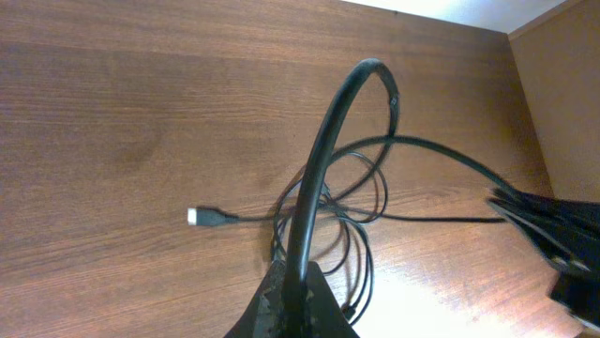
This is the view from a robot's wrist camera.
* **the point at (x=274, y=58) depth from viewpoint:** 51.7 centimeters.
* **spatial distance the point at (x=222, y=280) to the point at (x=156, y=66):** 31.3 centimeters.
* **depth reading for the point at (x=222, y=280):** 40.9 centimeters.
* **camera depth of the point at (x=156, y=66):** 43.0 centimeters.
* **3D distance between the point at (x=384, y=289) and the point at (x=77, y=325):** 43.3 centimeters.
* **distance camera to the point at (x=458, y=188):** 65.0 centimeters.
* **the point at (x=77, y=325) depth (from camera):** 33.5 centimeters.
